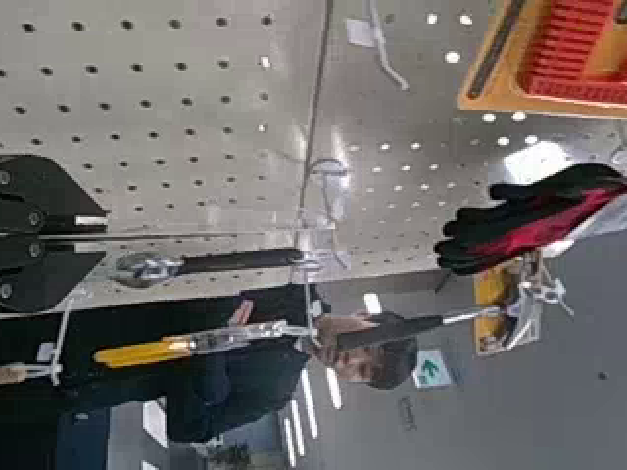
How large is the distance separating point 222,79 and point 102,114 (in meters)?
0.092

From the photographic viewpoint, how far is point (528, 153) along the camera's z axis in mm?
434

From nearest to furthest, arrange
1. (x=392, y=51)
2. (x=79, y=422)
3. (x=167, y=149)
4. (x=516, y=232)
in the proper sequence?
1. (x=392, y=51)
2. (x=167, y=149)
3. (x=516, y=232)
4. (x=79, y=422)

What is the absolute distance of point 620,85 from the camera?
0.245 m

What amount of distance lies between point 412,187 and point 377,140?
0.284 ft

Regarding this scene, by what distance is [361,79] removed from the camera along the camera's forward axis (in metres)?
0.323

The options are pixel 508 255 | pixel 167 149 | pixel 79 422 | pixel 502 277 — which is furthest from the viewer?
pixel 79 422

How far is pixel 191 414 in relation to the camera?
104.4 centimetres

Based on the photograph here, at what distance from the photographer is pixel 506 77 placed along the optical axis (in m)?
0.241

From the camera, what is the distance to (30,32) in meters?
0.244

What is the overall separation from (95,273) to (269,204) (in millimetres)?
213

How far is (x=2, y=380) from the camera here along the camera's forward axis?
1.369ft

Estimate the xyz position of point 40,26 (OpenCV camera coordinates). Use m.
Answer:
(-0.164, -0.126, 0.243)

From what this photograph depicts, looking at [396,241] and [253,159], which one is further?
[396,241]

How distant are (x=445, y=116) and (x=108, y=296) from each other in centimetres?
42.3

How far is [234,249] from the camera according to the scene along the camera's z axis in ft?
1.561

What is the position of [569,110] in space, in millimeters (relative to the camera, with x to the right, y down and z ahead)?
(151, -74, 264)

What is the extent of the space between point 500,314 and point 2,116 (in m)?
0.556

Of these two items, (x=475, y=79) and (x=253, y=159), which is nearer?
(x=475, y=79)

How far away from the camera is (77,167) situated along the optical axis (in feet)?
1.093

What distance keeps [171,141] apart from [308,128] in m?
0.112

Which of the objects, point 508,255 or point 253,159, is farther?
point 508,255

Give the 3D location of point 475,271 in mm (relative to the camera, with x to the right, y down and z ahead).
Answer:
(145, 33, 397)
